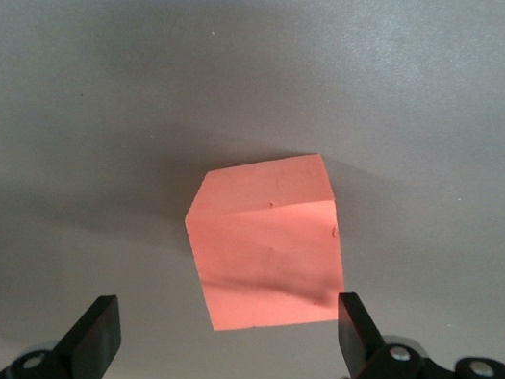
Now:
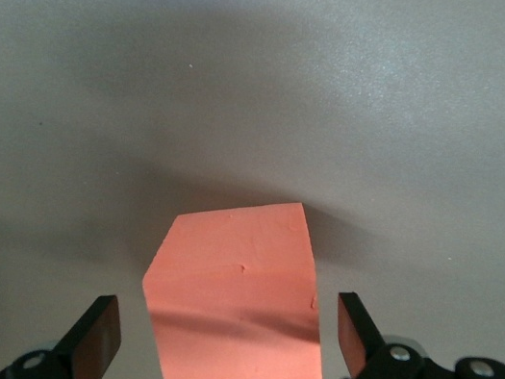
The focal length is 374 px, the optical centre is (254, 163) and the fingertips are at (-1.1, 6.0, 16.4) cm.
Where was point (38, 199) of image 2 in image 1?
[82, 165]
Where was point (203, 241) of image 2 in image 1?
[234, 189]
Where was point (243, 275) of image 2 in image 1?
[272, 210]
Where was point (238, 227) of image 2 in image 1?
[263, 175]
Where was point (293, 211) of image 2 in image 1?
[313, 160]
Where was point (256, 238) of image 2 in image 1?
[280, 182]
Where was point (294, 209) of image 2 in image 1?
[313, 158]
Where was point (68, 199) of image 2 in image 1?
[109, 163]
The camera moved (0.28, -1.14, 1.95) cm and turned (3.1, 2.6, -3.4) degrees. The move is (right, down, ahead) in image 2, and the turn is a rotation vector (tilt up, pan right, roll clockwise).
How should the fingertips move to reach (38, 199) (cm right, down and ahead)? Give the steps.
Same point in image 1: (82, 165)
Lens distortion: small
Without the rotation = (82, 165) rotated by (-3.1, -2.6, 3.4) degrees = (60, 175)
Disparity in y = 175 - 199 = -24 px
Pixels from centre = 175 - 163 = 12 px
Depth = (focal length · move down - pixels from centre · move ahead) / disparity = (374 · (-1.14) - 12 · 1.95) / (-24) = (-426.36 - 23.4) / (-24) = -449.76 / (-24) = 18.7 cm
Right of the camera = (x - centre x) · depth / focal length = (38 - 254) · 18.7 / 374 = -10.8 cm
Down from the camera = (y - centre y) · depth / focal length = (199 - 163) · 18.7 / 374 = 1.8 cm
Offset = (right, down, depth) - fingertips = (-10.8, 1.8, 18.7) - (-1.1, 6.0, 16.4) = (-9.7, -4.2, 2.3) cm
Is that point where the fingertips would close? no
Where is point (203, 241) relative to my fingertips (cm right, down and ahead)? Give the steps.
Same point in image 1: (234, 189)
Lens distortion: small
Without the rotation = (234, 189) rotated by (-3.1, -2.6, 3.4) degrees = (215, 208)
Disparity in y = 208 - 241 = -33 px
Pixels from centre = 208 - 163 = 45 px
Depth = (focal length · move down - pixels from centre · move ahead) / disparity = (374 · (-1.14) - 45 · 1.95) / (-33) = (-426.36 - 87.75) / (-33) = -514.11 / (-33) = 15.6 cm
Right of the camera = (x - centre x) · depth / focal length = (203 - 254) · 15.6 / 374 = -2.1 cm
Down from the camera = (y - centre y) · depth / focal length = (241 - 163) · 15.6 / 374 = 3.3 cm
Offset = (right, down, depth) - fingertips = (-2.1, 3.3, 15.6) - (-1.1, 6.0, 16.4) = (-1.0, -2.7, -0.8) cm
Is that point where the fingertips would close? no
